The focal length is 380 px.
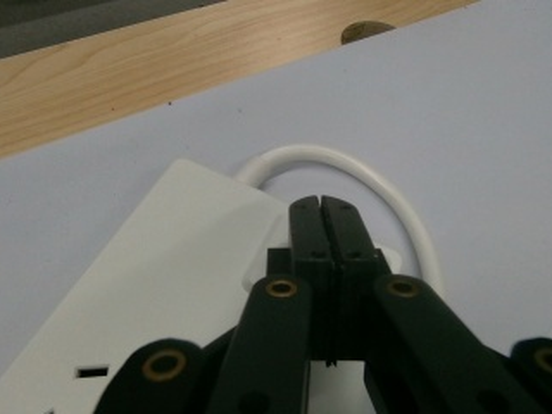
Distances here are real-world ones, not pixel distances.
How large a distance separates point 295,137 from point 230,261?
80mm

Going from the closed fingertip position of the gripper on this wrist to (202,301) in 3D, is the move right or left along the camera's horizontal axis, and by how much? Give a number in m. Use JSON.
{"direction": "left", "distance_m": 0.032}

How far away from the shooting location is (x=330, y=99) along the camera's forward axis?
18.7 centimetres

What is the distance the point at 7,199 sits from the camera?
0.486 feet

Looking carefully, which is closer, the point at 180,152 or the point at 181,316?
the point at 181,316

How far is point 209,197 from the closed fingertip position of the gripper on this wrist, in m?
0.04

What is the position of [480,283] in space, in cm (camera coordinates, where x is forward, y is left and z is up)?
(14.2, -7.8, -3.0)

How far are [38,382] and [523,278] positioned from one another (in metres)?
0.17

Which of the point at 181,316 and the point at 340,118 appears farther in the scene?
the point at 340,118

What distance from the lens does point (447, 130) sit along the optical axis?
181 mm

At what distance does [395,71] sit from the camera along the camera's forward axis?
20.1 cm

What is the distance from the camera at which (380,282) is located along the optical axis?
0.07 metres

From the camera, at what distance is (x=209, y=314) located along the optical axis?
0.343 feet

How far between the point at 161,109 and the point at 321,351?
13.7cm

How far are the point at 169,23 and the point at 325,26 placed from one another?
0.10 m

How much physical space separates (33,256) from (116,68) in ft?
0.42

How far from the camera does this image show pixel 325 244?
0.276 ft

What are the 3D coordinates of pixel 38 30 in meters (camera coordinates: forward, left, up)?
(1.176, 0.743, 0.554)

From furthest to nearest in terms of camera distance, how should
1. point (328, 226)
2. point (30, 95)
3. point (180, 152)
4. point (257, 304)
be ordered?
point (30, 95) → point (180, 152) → point (328, 226) → point (257, 304)

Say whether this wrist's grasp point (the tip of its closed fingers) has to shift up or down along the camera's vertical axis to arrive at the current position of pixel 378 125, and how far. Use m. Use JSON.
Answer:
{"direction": "up", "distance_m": 0.047}

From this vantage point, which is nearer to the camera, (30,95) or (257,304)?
(257,304)

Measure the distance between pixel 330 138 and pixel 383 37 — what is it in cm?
8.7

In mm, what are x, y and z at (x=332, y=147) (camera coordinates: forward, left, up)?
(171, -26, 27)

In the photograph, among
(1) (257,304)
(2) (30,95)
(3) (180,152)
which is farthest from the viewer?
(2) (30,95)

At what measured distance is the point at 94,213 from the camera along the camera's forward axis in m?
0.15

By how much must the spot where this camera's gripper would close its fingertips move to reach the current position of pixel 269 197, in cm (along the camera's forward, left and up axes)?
(1.2, 1.3, 1.1)

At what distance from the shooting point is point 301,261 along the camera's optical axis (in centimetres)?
7.9
